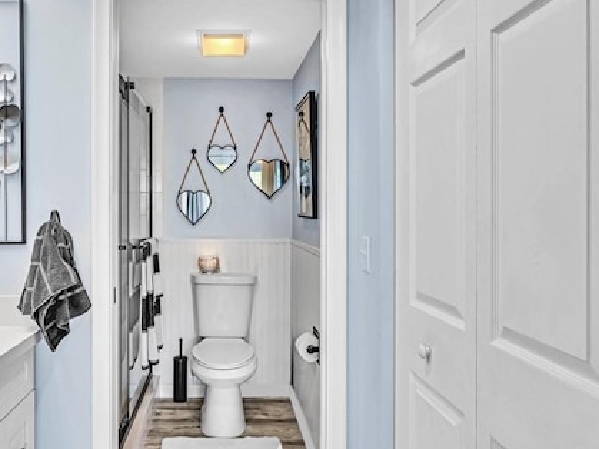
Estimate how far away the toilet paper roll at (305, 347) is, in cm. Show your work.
Edges: (308, 331), (308, 363)
Real size ≈ 16.2 cm
Size in the image = 363 - 331 = 32 px
Focal length ≈ 610 px
Depth = focal length · real size / size in the image = 610 · 16.2 / 32 = 308.8 cm
